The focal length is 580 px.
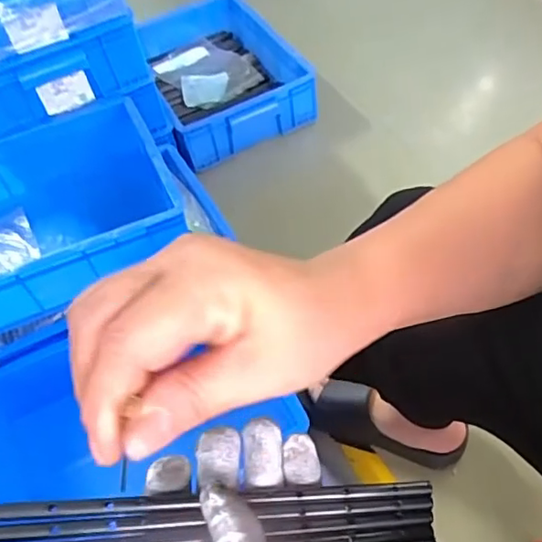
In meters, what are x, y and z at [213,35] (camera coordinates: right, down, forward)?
(-0.124, -0.538, 1.470)

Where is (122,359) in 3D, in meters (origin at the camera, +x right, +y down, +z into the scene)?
(-0.050, 0.031, 0.201)

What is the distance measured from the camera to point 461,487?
2.408 ft

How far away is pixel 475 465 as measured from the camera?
2.365ft

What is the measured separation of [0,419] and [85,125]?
1.657 ft

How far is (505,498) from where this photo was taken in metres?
0.703

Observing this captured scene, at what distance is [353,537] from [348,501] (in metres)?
0.019

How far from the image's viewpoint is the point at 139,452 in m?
0.199

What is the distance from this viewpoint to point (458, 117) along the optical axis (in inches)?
74.87

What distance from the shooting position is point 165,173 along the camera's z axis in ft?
3.186

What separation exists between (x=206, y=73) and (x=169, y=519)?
1246 mm

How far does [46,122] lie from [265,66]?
57.1 cm

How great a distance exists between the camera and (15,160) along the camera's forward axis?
1.043m

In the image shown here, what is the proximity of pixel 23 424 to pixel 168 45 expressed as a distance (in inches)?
37.94

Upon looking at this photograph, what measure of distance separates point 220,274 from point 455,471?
0.648 meters

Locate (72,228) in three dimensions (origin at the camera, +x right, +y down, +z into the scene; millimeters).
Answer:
(-329, -62, 1040)

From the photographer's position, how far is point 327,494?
274mm

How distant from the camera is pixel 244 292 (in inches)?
8.38
